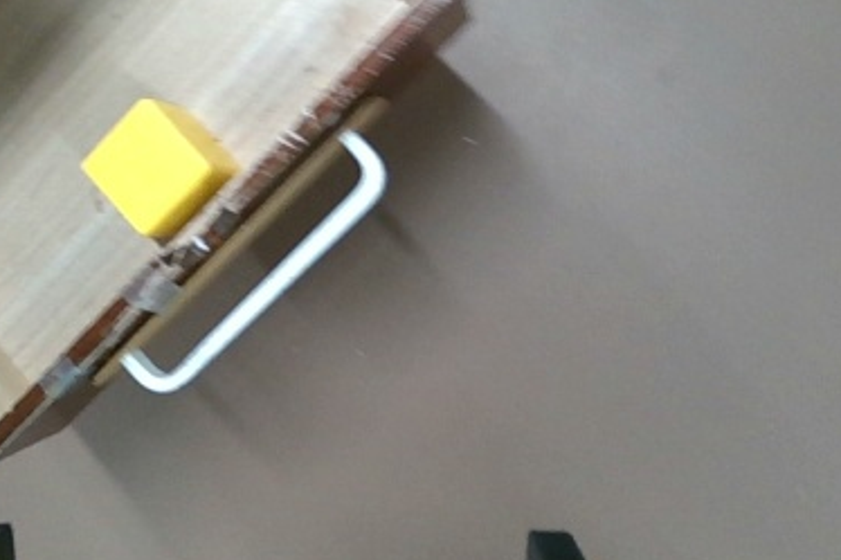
Q: The yellow block at pixel column 158, row 165 stays put; if you carried the handle there, would you move it right or left across the image?
A. right
B. left
A: B. left
Q: Which vertical direction, in this photo, should the gripper move to close the distance between itself and the yellow block at pixel column 158, row 165?
A. up
B. down
A: A. up
Q: fingertips short of the yellow block at pixel column 158, row 165 after moving the gripper 0.6 m forward?
A. Yes
B. No
A: B. No
